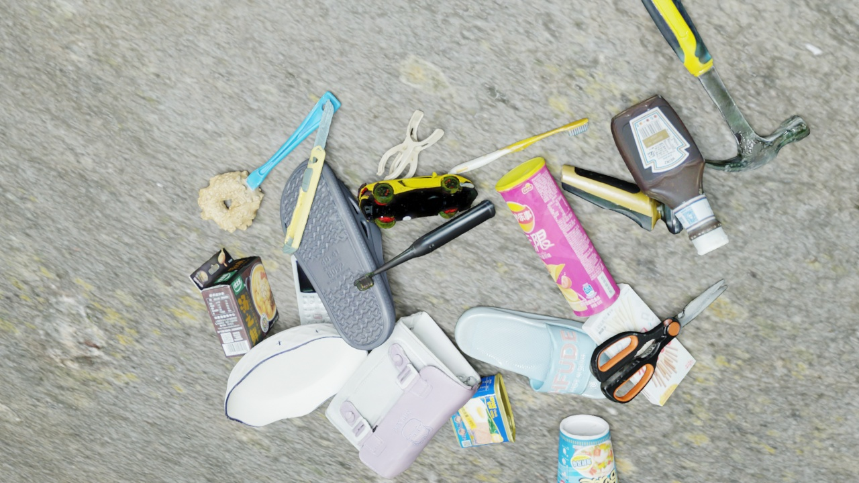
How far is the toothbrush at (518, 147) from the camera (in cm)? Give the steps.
Edge pixels: (448, 172), (587, 123)
True size parallel to the image plane ≈ 19.2 cm
Size in the image = √((587 − 448)² + (172 − 123)²) = 147 px
Focal length ≈ 620 px
Depth = focal length × true size / size in the image = 620 × 19.2 / 147 = 81.0 cm
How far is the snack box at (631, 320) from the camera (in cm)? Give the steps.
Edge pixels: (591, 316), (668, 399)
True size parallel to the image plane ≈ 15.6 cm
Size in the image = √((668 − 591)² + (399 − 316)²) = 113 px
Depth = focal length × true size / size in the image = 620 × 15.6 / 113 = 85.6 cm
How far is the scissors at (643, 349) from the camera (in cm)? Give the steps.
Edge pixels: (599, 387), (727, 285)
True size parallel to the image plane ≈ 21.9 cm
Size in the image = √((727 − 599)² + (387 − 285)²) = 164 px
Depth = focal length × true size / size in the image = 620 × 21.9 / 164 = 82.8 cm
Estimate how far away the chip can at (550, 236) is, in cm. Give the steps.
Edge pixels: (515, 166), (599, 312)
True size parallel to the image plane ≈ 21.9 cm
Size in the image = √((599 − 515)² + (312 − 166)²) = 168 px
Depth = focal length × true size / size in the image = 620 × 21.9 / 168 = 80.8 cm
